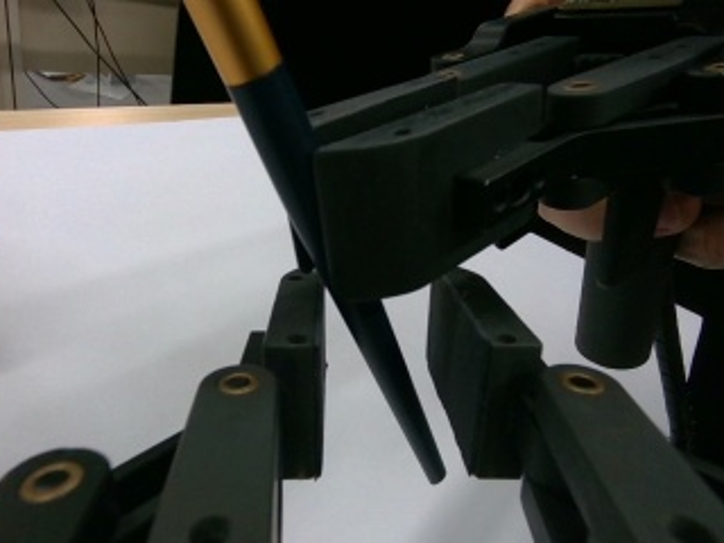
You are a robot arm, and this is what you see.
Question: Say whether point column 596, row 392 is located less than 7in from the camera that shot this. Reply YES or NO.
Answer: YES

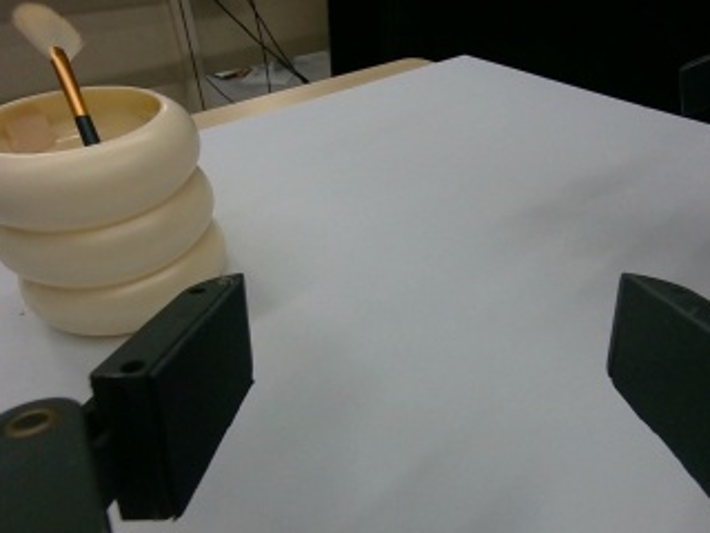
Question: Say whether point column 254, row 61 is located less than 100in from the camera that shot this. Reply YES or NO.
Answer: YES

